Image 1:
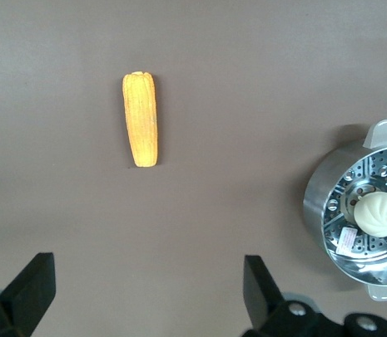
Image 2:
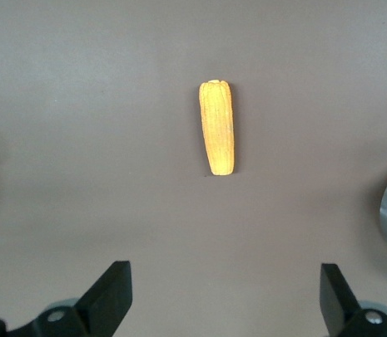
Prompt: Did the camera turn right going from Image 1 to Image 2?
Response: No

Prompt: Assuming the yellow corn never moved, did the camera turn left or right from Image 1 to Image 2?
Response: Left

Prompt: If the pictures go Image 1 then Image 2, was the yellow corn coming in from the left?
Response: Yes

